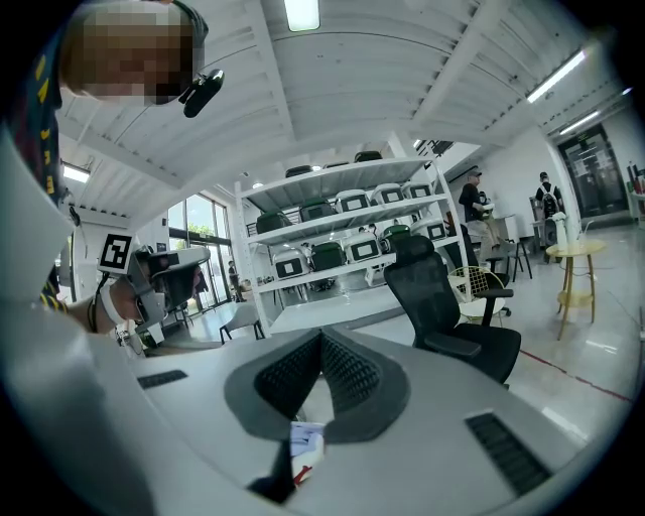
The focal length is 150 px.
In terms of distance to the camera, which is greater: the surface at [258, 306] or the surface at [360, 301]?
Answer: The surface at [360, 301].
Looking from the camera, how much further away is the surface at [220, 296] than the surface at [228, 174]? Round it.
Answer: Roughly 3.2 m.
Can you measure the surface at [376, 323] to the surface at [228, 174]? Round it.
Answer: Roughly 2.9 m.
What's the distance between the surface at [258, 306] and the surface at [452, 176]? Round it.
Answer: Roughly 6.0 m.
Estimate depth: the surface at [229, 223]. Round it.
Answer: Roughly 6.3 m.
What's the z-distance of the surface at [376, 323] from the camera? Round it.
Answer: Roughly 1.9 m.
